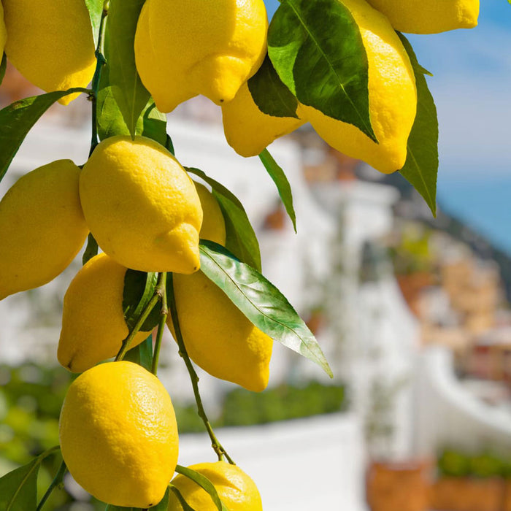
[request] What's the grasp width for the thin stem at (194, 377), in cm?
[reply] about 0.4 centimeters
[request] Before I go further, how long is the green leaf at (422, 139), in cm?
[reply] about 10.9 centimeters
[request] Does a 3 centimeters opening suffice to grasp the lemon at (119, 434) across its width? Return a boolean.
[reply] false
